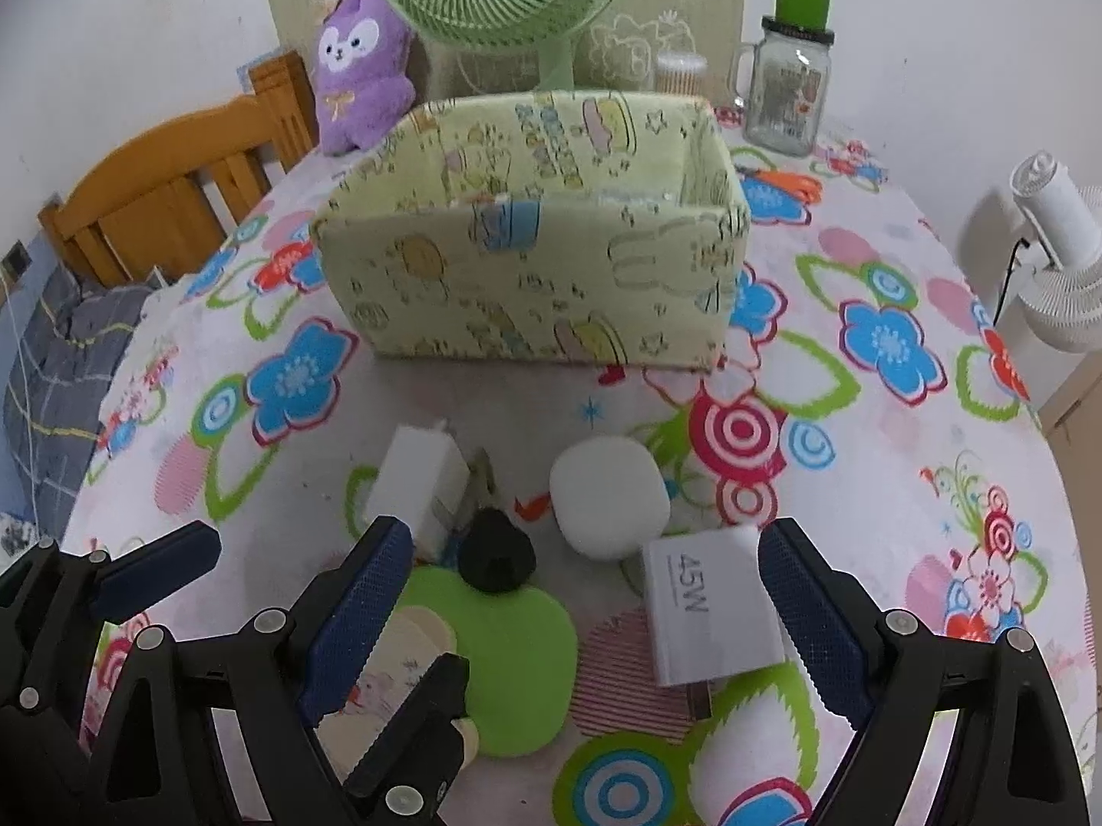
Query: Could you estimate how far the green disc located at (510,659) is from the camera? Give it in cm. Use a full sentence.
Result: The camera sees the green disc located at (510,659) at a depth of 15.8 cm.
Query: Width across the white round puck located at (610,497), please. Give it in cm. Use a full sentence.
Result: Width-wise, the white round puck located at (610,497) comes in at 4.6 cm.
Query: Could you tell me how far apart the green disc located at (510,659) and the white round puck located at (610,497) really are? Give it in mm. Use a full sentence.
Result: Measured point to point, the green disc located at (510,659) and the white round puck located at (610,497) are 76 mm apart.
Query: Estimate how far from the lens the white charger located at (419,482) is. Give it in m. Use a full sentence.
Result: From where the picture was taken, the white charger located at (419,482) is about 0.173 m away.
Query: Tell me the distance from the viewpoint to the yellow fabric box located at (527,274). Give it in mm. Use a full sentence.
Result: Seen from the camera, the yellow fabric box located at (527,274) lies at a depth of 194 mm.
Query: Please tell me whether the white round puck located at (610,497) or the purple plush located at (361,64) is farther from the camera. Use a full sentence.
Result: Between the white round puck located at (610,497) and the purple plush located at (361,64), the object deeper in the scene is the purple plush.
